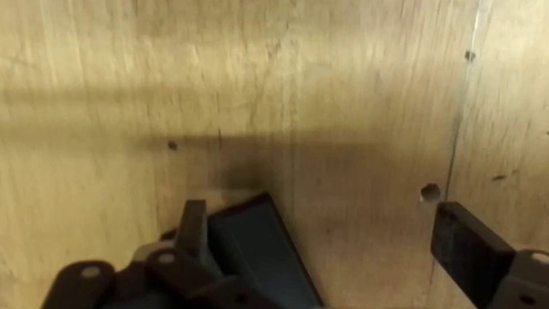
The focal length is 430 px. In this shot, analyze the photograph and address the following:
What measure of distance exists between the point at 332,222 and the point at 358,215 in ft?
0.045

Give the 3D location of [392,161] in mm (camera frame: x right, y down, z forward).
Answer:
(59, 3, 219)

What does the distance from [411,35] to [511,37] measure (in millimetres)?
44

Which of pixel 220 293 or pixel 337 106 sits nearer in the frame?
pixel 220 293

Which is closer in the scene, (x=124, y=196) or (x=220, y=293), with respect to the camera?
(x=220, y=293)

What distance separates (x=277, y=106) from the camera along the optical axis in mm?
207

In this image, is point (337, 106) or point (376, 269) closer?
point (337, 106)

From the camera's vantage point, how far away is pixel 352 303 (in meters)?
0.246

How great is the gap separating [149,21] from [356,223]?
0.146 m

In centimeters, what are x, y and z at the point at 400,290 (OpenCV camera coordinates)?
(7.0, 7.6, 24.5)

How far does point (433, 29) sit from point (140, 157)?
0.151m

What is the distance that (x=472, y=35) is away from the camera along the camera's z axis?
200mm

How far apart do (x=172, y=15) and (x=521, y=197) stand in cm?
19.5

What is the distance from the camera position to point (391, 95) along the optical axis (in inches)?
8.16

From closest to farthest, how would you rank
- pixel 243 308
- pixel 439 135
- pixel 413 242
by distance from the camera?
pixel 243 308 → pixel 439 135 → pixel 413 242

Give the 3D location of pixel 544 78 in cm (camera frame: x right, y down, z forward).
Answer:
(12.4, -3.5, 20.7)

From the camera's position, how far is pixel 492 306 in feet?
0.303

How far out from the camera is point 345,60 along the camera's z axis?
0.660 feet

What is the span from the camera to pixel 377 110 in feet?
0.687

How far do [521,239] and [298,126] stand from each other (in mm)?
134

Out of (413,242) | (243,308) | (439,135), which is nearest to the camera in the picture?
(243,308)

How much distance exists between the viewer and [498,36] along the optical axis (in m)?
0.200

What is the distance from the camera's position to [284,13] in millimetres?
193
